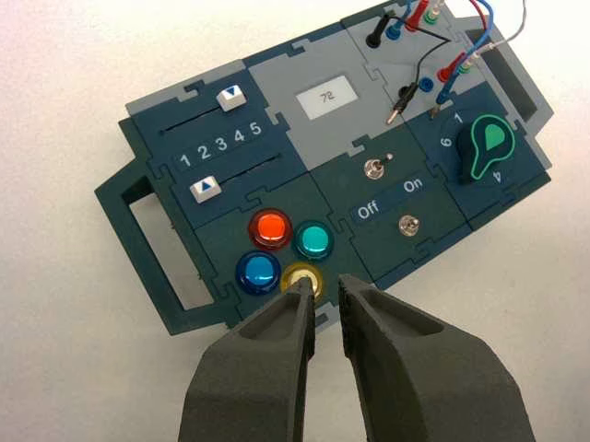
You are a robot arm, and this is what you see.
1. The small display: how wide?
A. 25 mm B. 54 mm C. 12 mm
A
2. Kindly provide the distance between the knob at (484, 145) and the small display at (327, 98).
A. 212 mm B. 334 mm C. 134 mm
C
